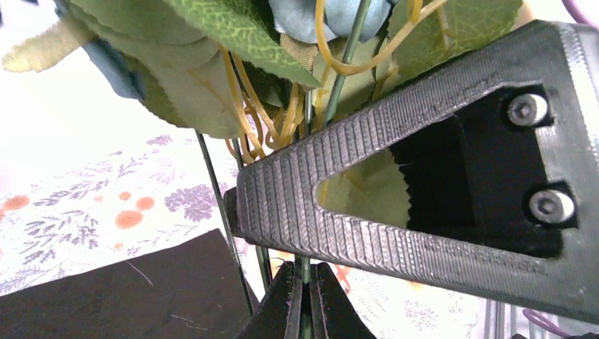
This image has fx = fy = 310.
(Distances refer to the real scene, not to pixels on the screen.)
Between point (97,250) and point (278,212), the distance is 476 mm.
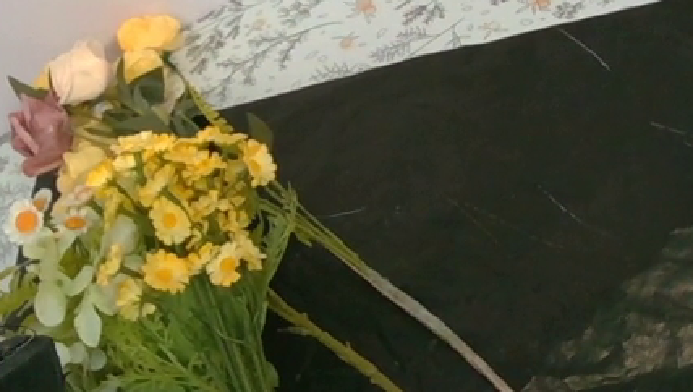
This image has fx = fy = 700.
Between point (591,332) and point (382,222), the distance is 142 mm.
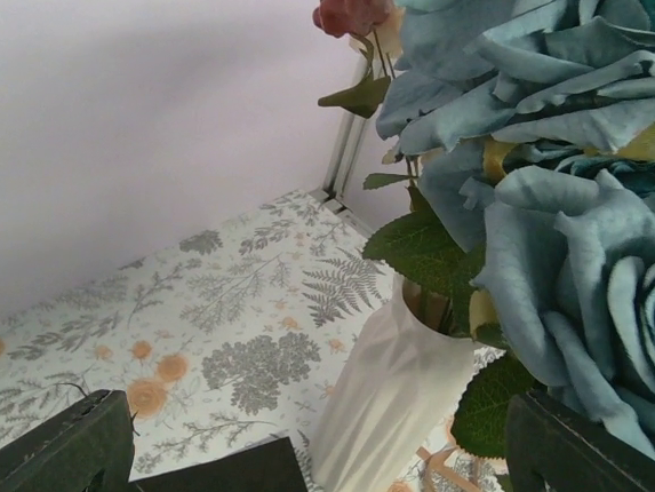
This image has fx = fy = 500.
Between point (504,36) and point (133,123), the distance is 409 mm.
